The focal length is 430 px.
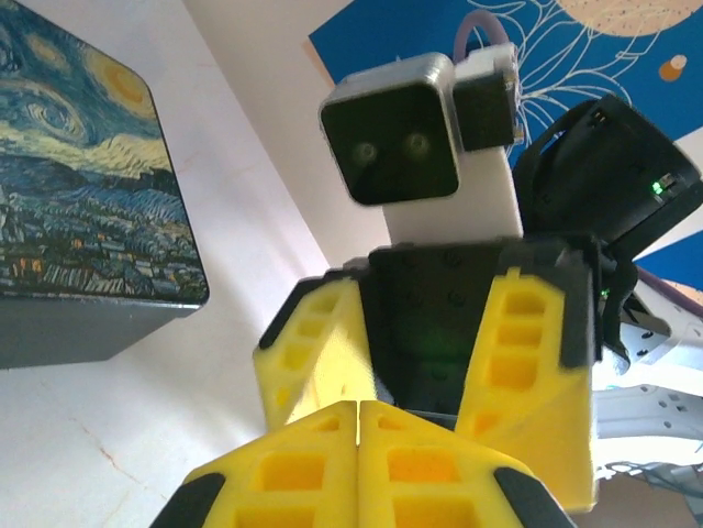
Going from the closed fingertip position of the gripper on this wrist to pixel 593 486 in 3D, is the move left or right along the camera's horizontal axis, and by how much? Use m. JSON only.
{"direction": "right", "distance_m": 0.051}

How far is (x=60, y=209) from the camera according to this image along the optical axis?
0.193m

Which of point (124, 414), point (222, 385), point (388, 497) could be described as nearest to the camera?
point (388, 497)

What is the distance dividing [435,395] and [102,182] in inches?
7.63

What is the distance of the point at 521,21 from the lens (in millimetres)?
603

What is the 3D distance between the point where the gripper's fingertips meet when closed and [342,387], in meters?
0.044

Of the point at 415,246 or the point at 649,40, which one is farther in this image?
the point at 649,40

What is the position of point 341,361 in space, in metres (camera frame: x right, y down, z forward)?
(-0.004, 0.031, 0.137)

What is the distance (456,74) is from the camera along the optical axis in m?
0.134

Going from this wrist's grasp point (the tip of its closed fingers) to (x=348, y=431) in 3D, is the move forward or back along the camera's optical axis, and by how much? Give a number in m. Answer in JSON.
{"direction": "back", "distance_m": 0.017}

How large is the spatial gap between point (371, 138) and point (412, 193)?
2.4 cm

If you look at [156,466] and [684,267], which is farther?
[684,267]

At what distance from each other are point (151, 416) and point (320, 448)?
252mm

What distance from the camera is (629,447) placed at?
0.349 meters

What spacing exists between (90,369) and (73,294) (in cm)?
10.4

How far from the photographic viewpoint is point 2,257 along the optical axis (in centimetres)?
16.1

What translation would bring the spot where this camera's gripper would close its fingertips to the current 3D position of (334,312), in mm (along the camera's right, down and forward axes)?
(-7, -19, 49)

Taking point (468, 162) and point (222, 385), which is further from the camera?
point (222, 385)

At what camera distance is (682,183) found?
0.183m

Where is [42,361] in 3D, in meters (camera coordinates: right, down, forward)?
(-0.166, 0.052, 0.228)

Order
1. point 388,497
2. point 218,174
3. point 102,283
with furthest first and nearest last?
1. point 218,174
2. point 102,283
3. point 388,497

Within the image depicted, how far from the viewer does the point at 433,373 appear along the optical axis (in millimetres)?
170

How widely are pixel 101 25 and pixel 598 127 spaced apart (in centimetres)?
47.9

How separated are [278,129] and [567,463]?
2.295 ft

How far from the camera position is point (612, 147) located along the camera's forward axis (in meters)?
0.188

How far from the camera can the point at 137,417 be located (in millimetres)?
270

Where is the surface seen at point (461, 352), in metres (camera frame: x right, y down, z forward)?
(0.042, 0.034, 0.164)
